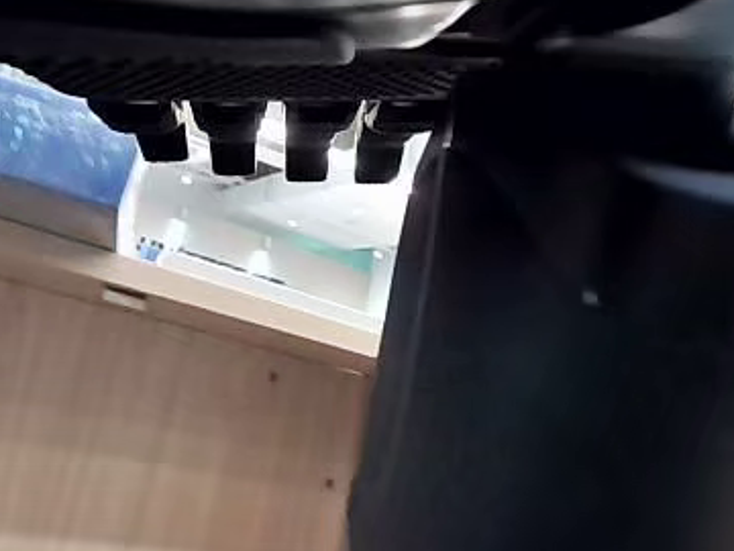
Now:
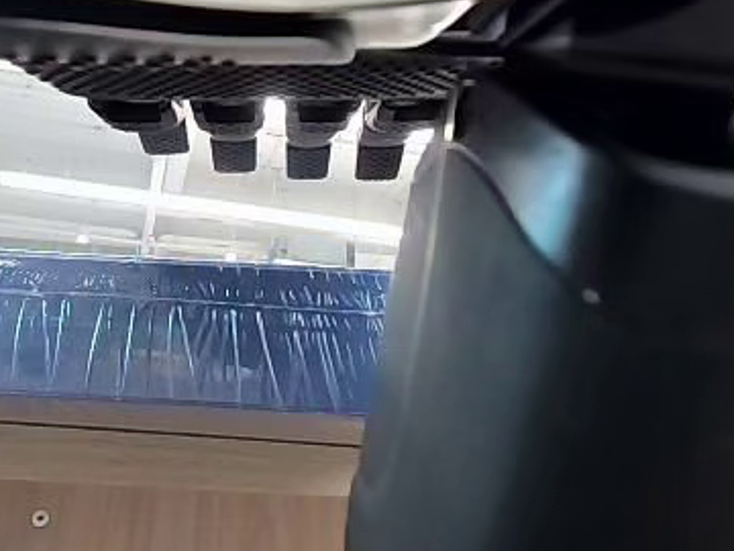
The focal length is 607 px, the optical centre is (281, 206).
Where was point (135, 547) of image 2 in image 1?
out of view
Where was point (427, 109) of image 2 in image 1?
on the gripper
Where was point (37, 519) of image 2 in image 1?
out of view
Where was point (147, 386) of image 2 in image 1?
out of view
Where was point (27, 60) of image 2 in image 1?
on the gripper
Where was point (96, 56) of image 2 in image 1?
on the gripper
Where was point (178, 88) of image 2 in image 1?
on the gripper
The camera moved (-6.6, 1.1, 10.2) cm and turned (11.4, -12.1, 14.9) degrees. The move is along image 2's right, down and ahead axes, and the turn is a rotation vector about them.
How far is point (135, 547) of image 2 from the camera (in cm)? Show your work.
Same point in image 1: out of view, so can't triangulate
Depth by eye ≈ 44.1 cm
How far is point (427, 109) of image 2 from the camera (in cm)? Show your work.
Same point in image 1: it moves with the camera, so can't triangulate
Depth by eye ≈ 9.9 cm
